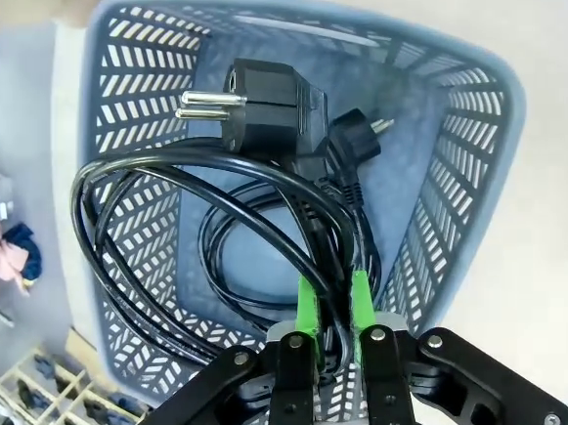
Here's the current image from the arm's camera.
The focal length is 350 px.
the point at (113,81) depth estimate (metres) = 0.191
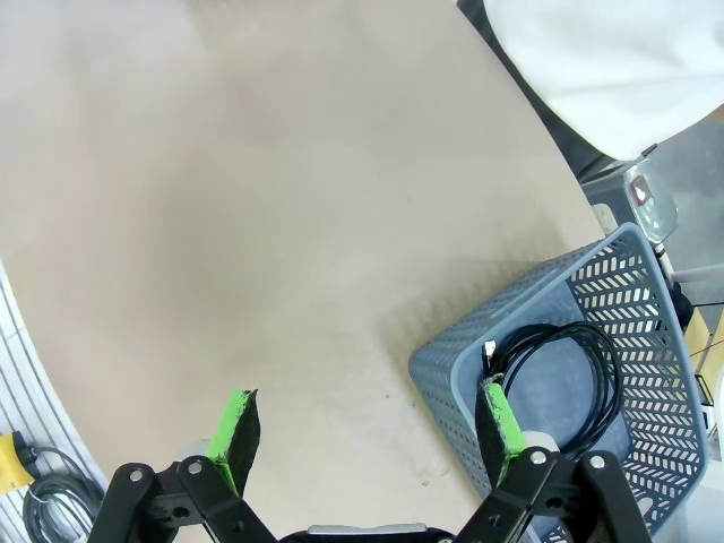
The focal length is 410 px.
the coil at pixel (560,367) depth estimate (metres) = 0.397
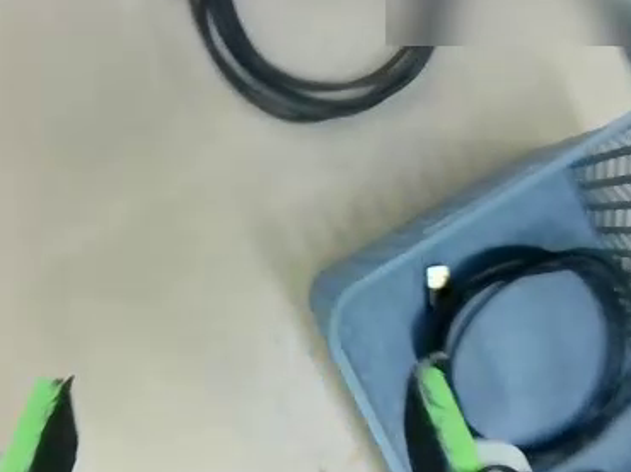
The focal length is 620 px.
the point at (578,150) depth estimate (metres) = 0.273
